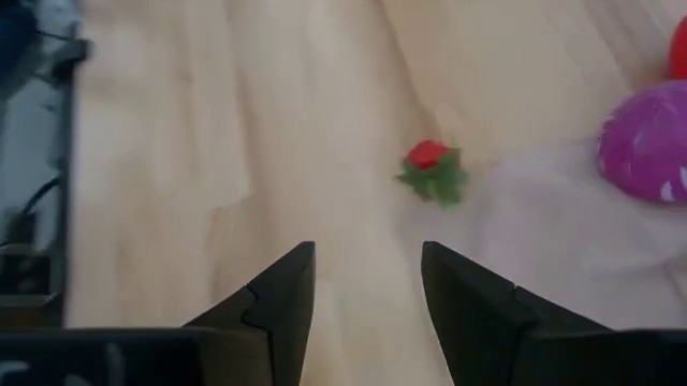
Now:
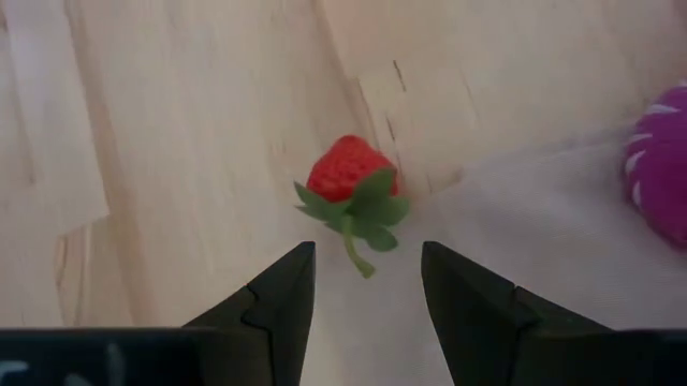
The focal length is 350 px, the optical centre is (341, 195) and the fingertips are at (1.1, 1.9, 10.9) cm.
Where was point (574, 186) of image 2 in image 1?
[569, 168]
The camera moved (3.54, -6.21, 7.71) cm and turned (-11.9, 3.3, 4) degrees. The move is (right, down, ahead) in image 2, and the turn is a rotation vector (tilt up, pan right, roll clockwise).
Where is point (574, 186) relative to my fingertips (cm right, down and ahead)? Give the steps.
Same point in image 1: (569, 168)
Lens distortion: small
Corrected for the turn = (569, 168) rotated by (11.9, -3.3, -4) degrees = (545, 79)
Parallax in y = 79 - 186 = -107 px
Pixels from centre = 79 - 195 = -116 px
Depth = (focal length * move down - pixels from centre * move ahead) / parallax = (350 * (-6.21) - (-116) * 7.71) / (-107) = (-2173.5 - (-894.36)) / (-107) = -1279.14 / (-107) = 12.0 cm
Right of the camera = (x - centre x) * depth / focal length = (574 - 341) * 12.0 / 350 = 8.0 cm
Down from the camera = (y - centre y) * depth / focal length = (186 - 195) * 12.0 / 350 = -0.3 cm
From the fingertips = (right, down, depth) - fingertips = (8.0, -0.3, 12.0) - (1.1, 1.9, 10.9) = (6.9, -2.2, 1.1) cm
If I closed now, would that point be between the fingertips? no
